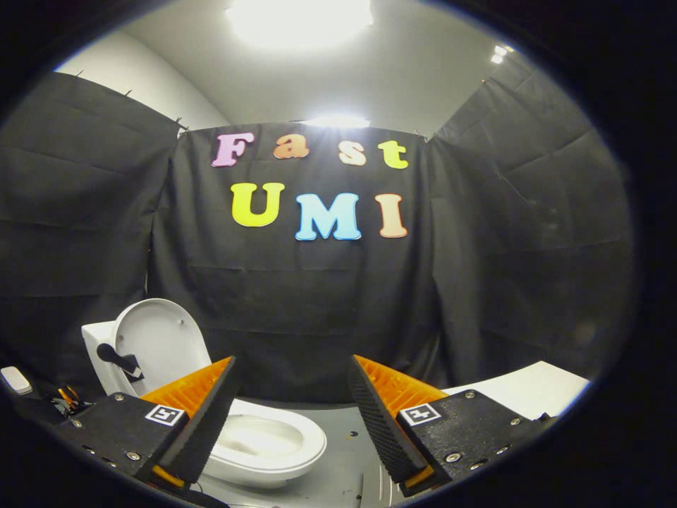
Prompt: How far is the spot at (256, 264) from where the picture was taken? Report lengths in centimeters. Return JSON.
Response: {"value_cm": 122.5}

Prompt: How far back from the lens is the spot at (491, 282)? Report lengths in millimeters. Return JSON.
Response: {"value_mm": 854}

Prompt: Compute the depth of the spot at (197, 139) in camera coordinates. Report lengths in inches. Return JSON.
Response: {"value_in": 49.2}

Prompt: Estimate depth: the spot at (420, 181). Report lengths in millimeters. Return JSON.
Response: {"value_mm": 1385}

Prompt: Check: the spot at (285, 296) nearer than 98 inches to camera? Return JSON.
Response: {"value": true}

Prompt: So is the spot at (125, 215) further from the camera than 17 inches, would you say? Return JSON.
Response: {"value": true}

